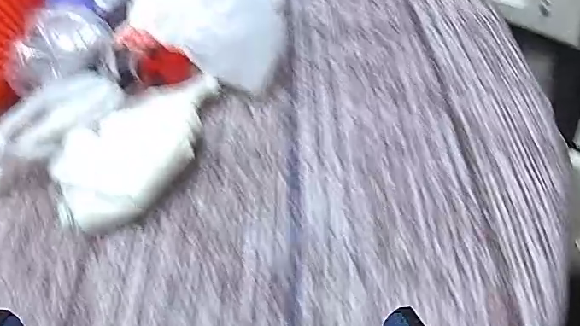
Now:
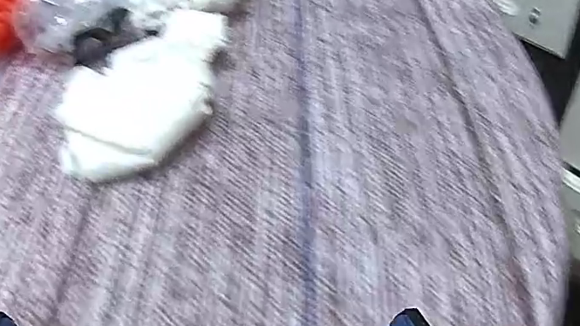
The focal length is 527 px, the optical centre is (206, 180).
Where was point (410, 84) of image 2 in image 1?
[403, 104]
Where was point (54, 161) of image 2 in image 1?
[53, 213]
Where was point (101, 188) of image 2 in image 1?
[97, 238]
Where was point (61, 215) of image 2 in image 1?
[60, 266]
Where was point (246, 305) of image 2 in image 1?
out of view
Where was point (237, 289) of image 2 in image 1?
out of view
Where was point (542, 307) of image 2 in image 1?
out of view
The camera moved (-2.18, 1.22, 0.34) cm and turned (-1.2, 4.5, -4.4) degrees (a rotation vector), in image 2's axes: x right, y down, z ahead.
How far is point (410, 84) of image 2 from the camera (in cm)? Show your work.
In image 1: (403, 104)
Lens distortion: too large to triangulate
Depth by eye: about 23.9 cm
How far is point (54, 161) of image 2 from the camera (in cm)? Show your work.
In image 1: (53, 213)
Lens distortion: small
With the camera's turn undone = (53, 213) rotated by (1.2, -4.5, 4.4) degrees = (5, 189)
Shift in x = 5 - 54 = -49 px
Pixels from centre = 5 - 206 = -201 px
Depth = (focal length * move right - pixels from centre * move ahead) / shift = (527 * (-2.18) - (-201) * 0.34) / (-49) = (-1148.86 - (-68.34)) / (-49) = -1080.52 / (-49) = 22.1 cm
